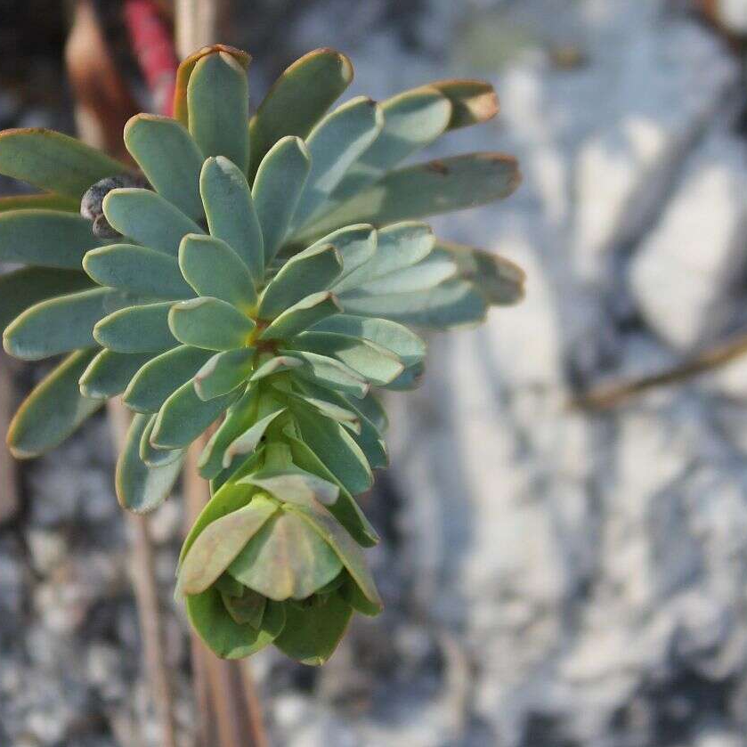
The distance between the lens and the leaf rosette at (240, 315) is 15.4 centimetres.
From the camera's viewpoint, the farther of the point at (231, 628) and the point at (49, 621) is the point at (49, 621).
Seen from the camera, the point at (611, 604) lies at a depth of 19.8 centimetres.
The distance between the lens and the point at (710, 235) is 20.5 centimetres.
